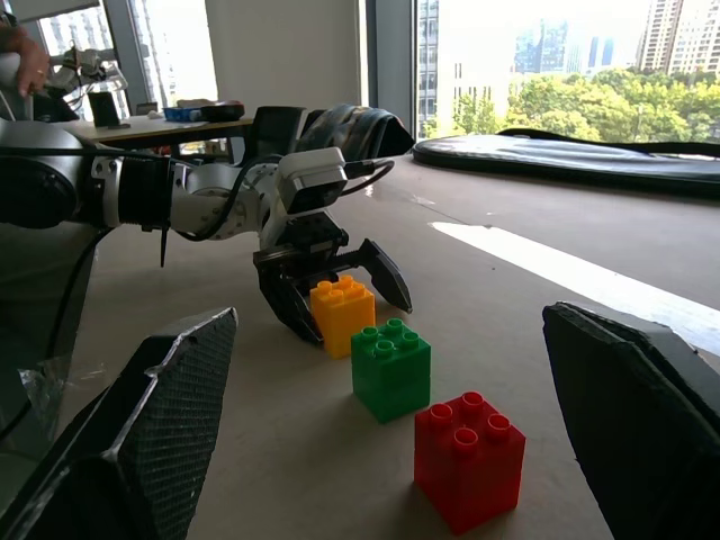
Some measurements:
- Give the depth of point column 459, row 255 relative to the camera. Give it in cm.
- 41.6 centimeters
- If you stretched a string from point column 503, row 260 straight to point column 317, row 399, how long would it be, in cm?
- 23.3 centimeters
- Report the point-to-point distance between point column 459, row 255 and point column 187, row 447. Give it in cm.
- 36.8 centimeters
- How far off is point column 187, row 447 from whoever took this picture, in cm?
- 7.4 centimeters
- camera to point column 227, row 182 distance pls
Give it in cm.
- 38.1 centimeters
